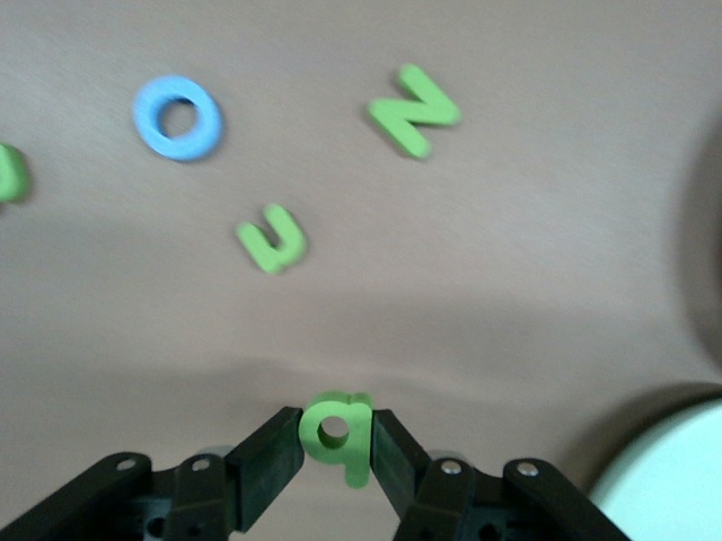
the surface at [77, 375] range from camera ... 19 centimeters
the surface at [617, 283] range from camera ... 23 centimeters
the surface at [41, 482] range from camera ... 20 centimeters
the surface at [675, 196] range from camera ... 22 centimeters
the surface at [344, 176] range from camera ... 20 centimeters
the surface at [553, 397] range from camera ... 23 centimeters
